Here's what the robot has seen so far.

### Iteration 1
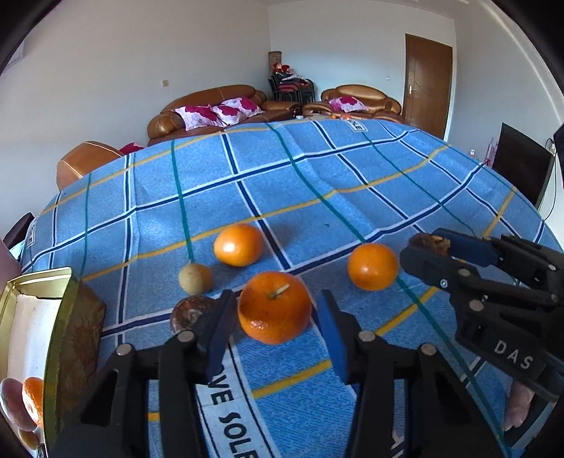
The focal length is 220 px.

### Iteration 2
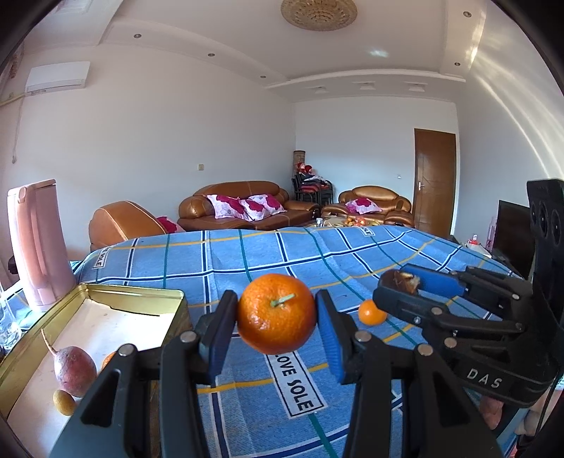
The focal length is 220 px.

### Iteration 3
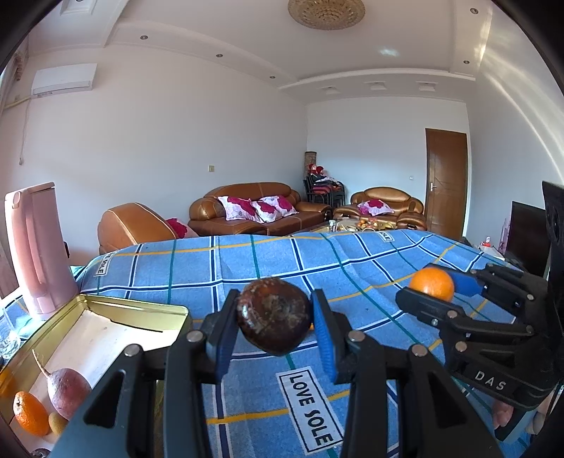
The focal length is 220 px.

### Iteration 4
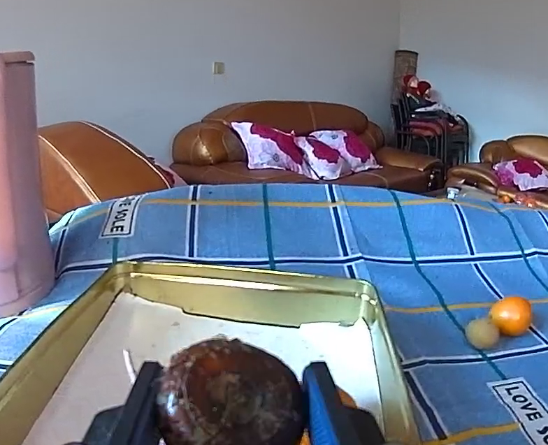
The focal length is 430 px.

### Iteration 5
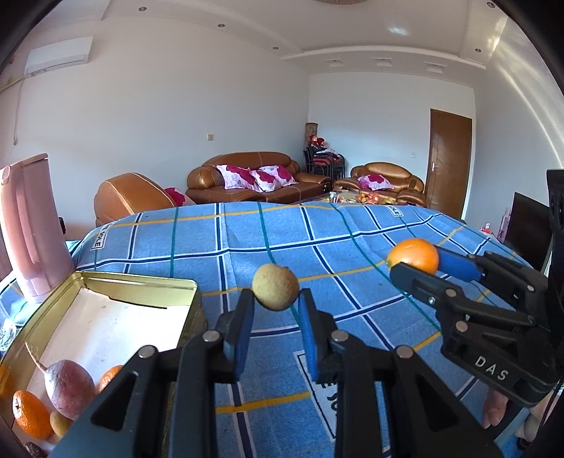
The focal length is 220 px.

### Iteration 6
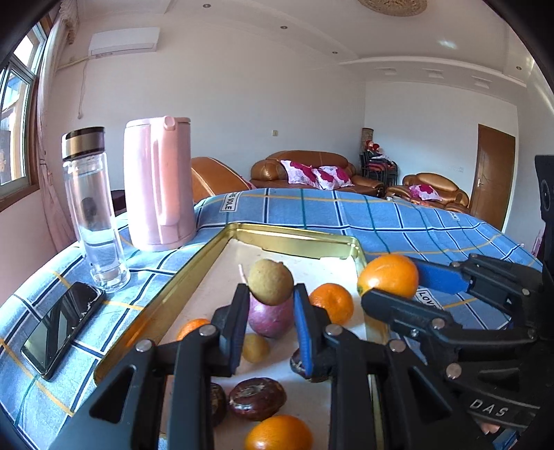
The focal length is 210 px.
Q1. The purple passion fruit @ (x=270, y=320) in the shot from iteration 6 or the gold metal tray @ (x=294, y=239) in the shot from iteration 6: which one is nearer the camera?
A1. I'd say the purple passion fruit.

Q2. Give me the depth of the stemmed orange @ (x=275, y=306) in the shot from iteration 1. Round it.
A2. That's 12 cm.

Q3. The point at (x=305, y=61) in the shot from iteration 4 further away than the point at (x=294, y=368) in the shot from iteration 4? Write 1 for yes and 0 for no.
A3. 1

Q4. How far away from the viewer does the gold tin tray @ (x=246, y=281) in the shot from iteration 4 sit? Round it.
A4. About 31 cm from the camera.

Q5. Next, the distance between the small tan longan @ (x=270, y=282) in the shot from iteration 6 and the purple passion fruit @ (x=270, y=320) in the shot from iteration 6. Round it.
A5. Approximately 7 cm.

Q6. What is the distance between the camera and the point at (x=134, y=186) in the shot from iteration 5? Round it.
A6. Around 105 cm.

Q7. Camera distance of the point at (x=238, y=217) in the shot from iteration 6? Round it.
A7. The camera is 42 cm from the point at (x=238, y=217) in the shot from iteration 6.

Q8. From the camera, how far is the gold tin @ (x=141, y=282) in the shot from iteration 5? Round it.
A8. Roughly 20 cm.

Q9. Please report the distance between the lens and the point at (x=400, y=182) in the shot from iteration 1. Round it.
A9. 26 cm or so.

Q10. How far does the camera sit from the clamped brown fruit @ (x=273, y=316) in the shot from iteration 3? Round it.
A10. 10 cm, roughly.

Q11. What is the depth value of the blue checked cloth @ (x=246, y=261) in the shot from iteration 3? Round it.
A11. About 38 cm.

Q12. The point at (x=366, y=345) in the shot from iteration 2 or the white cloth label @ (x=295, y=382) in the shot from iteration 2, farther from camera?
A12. The white cloth label @ (x=295, y=382) in the shot from iteration 2, I'd say.

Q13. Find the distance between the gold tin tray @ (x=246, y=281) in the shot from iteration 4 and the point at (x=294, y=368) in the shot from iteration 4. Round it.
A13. Roughly 8 cm in a straight line.

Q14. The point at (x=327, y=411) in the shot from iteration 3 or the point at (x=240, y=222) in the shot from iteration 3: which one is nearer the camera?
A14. The closer one is the point at (x=327, y=411) in the shot from iteration 3.

